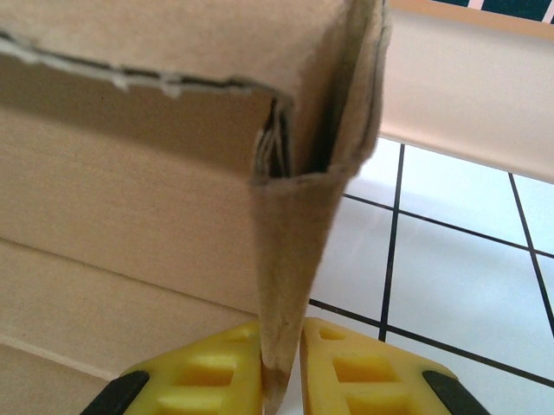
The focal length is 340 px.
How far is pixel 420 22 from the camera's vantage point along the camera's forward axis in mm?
293

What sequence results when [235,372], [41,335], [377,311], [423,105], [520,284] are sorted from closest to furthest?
1. [235,372]
2. [41,335]
3. [377,311]
4. [520,284]
5. [423,105]

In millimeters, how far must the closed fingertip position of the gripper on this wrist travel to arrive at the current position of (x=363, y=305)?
119

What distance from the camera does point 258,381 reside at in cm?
6.3

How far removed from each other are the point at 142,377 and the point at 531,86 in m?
0.37

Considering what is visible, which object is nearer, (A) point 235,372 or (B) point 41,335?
(A) point 235,372

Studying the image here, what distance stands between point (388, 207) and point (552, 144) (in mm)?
197

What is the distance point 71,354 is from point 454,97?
359 mm

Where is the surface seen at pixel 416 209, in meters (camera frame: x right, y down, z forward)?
(0.108, -0.001, 0.264)

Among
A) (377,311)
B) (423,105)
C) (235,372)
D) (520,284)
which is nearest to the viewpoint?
(235,372)

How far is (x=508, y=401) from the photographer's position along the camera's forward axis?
0.558 ft

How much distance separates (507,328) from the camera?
0.20 meters

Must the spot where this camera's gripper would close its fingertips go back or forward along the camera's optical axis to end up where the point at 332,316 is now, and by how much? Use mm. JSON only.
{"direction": "forward", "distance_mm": 100}

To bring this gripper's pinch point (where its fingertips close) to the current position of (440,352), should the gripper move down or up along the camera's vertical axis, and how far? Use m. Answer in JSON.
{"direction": "down", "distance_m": 0.043}

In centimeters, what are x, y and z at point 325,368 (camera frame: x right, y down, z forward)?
(0.9, 3.0, 6.4)

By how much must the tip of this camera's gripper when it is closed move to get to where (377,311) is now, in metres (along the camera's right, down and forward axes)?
(0.057, 0.024, 0.105)

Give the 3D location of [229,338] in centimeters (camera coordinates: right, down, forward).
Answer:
(-1.1, 2.9, 7.8)

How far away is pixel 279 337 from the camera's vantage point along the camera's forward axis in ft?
0.21

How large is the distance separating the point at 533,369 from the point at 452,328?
0.143 feet

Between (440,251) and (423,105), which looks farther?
(423,105)

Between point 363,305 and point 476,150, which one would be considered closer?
point 363,305

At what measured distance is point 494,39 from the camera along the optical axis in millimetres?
285

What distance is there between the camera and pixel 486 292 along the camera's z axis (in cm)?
21.5

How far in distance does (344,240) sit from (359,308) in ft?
0.17

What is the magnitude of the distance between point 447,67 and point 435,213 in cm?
14.5

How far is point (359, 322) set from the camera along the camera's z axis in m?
0.19

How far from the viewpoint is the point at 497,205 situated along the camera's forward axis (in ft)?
0.91
